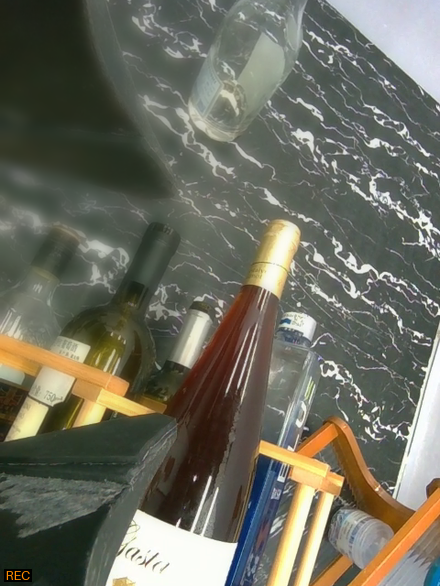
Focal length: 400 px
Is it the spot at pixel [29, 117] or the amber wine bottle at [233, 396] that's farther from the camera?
The amber wine bottle at [233, 396].
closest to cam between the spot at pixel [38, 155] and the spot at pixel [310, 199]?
The spot at pixel [38, 155].
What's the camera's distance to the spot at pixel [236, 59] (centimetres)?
42.4 centimeters.
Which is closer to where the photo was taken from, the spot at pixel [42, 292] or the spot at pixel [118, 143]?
The spot at pixel [118, 143].
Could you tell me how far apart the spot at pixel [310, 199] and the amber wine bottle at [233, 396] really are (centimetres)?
43.5 centimeters.
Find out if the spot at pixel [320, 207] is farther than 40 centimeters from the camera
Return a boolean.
True
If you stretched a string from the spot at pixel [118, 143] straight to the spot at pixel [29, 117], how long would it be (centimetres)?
2.1 centimeters.
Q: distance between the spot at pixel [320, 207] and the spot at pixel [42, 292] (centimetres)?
42.0 centimeters.
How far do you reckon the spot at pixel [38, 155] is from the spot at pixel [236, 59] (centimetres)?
37.4 centimeters.
